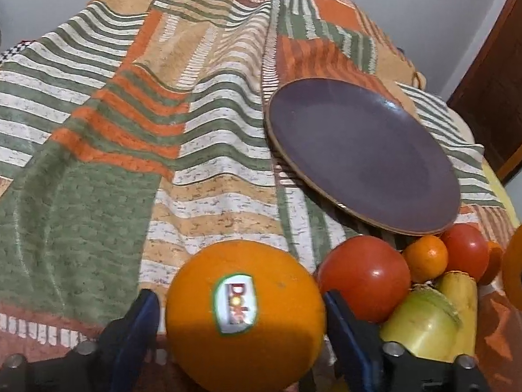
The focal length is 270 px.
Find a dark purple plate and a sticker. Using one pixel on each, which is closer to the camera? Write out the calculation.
Dark purple plate: at (355, 145), depth ≈ 22.0 cm
Sticker: at (234, 296), depth ≈ 8.4 cm
Comparison: 8.4 < 22.0
Answer: sticker
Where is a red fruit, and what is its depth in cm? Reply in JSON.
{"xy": [369, 274], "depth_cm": 11.2}
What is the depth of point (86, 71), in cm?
20.9
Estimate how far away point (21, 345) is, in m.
0.10
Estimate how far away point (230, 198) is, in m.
0.16
